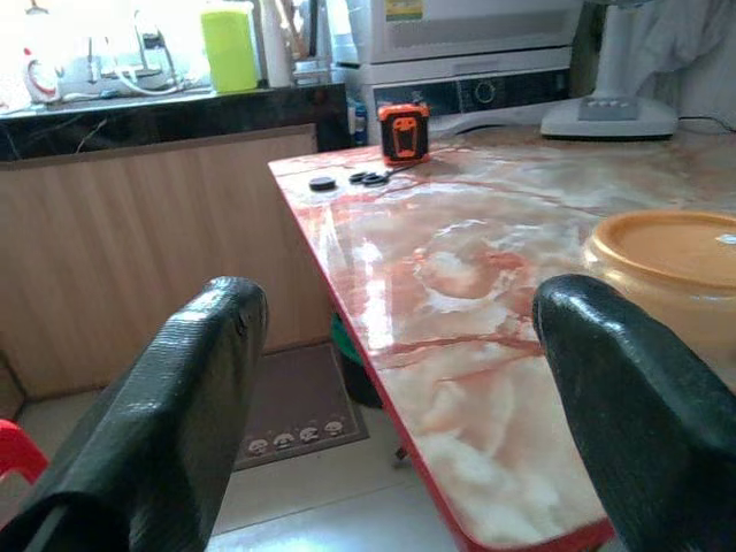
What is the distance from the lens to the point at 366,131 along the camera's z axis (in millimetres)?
1165

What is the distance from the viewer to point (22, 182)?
108.9 cm

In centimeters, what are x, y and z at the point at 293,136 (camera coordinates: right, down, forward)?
(-19.4, -33.2, 116.4)

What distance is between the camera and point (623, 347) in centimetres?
7.2

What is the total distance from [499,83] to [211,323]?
3.875 ft

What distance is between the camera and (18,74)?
1380 mm

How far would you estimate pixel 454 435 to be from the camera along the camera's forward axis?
243 mm

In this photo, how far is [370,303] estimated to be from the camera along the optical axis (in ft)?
1.23

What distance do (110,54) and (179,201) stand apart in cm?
61.5

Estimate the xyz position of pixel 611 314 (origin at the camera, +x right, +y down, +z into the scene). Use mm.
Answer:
(41, 8, 81)

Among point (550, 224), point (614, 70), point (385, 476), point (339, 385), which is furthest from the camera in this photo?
point (339, 385)

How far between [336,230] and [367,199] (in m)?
0.11

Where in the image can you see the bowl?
(673, 267)

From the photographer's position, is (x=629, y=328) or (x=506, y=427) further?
(x=506, y=427)

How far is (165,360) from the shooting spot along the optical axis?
0.07 m

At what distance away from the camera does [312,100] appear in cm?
113.8

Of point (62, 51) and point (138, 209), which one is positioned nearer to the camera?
point (138, 209)

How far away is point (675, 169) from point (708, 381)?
2.270ft
